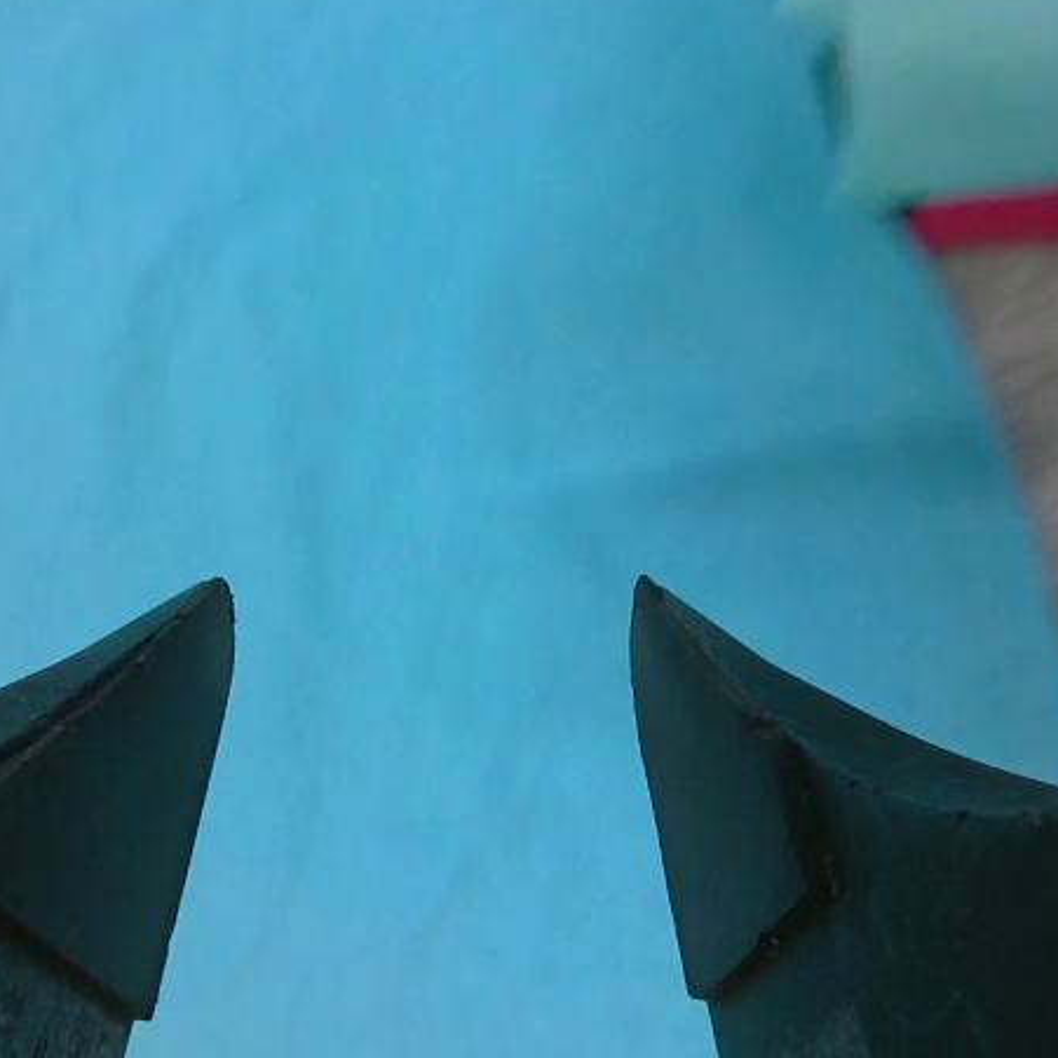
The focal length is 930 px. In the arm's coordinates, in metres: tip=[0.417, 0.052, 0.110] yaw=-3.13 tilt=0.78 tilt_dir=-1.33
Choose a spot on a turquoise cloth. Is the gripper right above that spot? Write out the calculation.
Turquoise cloth: at (397, 282)
Spot straight below the gripper: (523, 520)
Error right in the picture ≈ -0.033 m
Error up in the picture ≈ 0.061 m
Picture right, in the arm's axes = (cos(yaw), sin(yaw)) = (cos(-3.13), sin(-3.13)) = (-1.000, -0.012)
Picture up, in the arm's axes = (-sin(yaw), cos(yaw)) = (0.012, -1.000)
Move = error right * picture right + error up * picture up = -0.033 * (-1.000, -0.012) + 0.061 * (0.012, -1.000) = (0.034, -0.061) m
Target = tip + move = (0.417, 0.052) + (0.034, -0.061) = (0.451, -0.009) m
Length of the move = sqrt(0.034^2 + (-0.061)^2) = 0.070 m
Lined up (within 0.02 m)? 0.070 >= 0.02, so no
